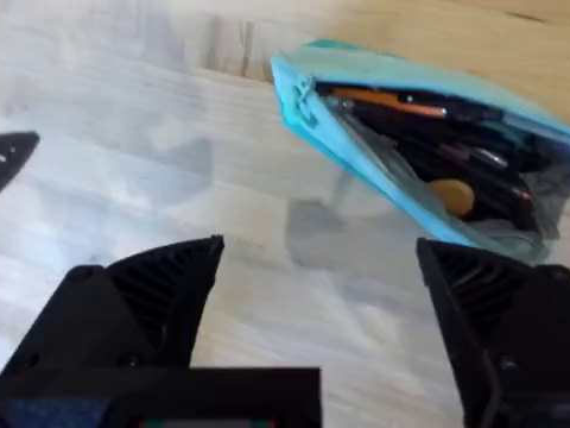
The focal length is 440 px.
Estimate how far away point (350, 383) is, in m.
0.382
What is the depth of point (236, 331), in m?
0.400
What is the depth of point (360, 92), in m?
0.273
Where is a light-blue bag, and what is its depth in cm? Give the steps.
Position in the image: (327, 61)
Endpoints: (283, 53), (559, 214)
Apparent span = √((559 - 283)² + (214 - 53)²) = 320 px
Actual span ≈ 22.1 cm
Depth = focal length × actual span / apparent span = 440 × 22.1 / 320 = 30.4 cm
